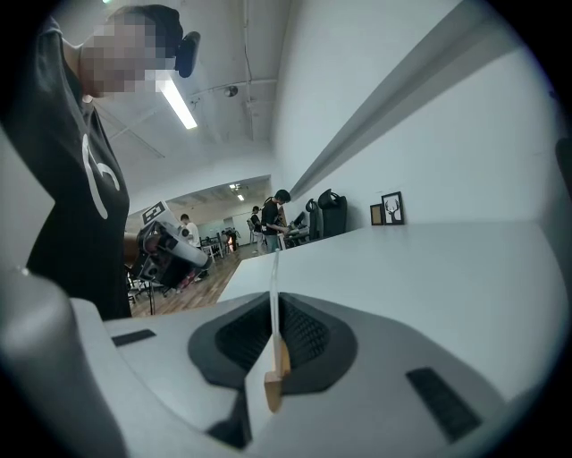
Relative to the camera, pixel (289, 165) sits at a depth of 80.3 in.
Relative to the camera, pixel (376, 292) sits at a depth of 9.0 in.
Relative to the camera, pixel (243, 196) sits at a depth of 180.7 in.
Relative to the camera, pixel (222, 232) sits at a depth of 178.9 in.
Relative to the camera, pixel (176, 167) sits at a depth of 96.4 in.
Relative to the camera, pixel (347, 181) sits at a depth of 43.4 in.
